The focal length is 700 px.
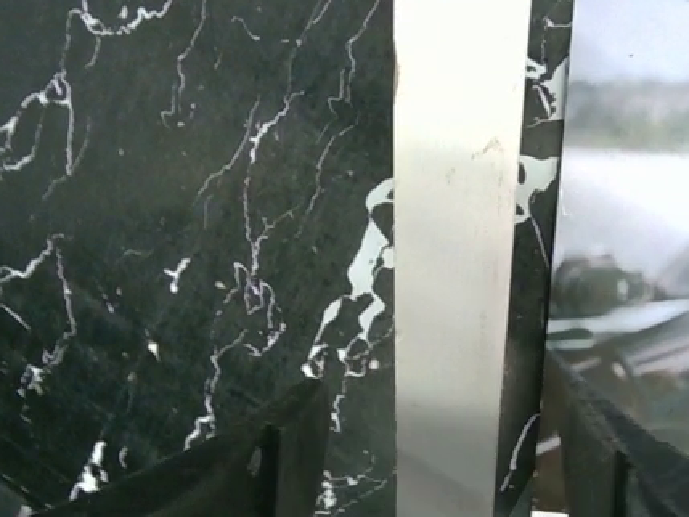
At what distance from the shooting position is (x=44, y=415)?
33.8 cm

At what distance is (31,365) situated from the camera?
33.7cm

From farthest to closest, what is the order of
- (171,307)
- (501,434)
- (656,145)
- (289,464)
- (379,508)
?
(171,307) > (379,508) > (501,434) > (656,145) > (289,464)

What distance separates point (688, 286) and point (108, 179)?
236 mm

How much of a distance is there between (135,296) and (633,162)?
0.690 feet

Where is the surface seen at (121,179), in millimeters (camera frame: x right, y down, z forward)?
(-89, -32, 312)

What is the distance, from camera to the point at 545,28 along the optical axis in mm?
248

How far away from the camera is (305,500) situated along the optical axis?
130 millimetres

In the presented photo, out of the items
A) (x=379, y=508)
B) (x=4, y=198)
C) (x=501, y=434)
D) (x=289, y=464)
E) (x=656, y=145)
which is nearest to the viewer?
(x=289, y=464)

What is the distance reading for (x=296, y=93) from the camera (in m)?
0.28

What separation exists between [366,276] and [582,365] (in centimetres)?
9.0

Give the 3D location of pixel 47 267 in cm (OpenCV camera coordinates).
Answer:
(-12.5, 0.5, 32.9)

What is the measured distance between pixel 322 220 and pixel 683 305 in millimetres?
141

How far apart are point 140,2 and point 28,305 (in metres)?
0.14

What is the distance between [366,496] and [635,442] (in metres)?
0.21

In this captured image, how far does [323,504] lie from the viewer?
0.963ft

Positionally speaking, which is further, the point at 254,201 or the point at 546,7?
the point at 254,201

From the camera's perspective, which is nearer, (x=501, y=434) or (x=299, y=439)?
(x=299, y=439)

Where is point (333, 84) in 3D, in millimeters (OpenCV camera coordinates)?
(-3, -66, 276)

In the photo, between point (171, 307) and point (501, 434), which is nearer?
point (501, 434)

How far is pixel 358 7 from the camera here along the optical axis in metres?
0.27

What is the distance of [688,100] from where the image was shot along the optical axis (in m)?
0.23

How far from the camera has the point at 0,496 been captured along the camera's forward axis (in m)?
0.35
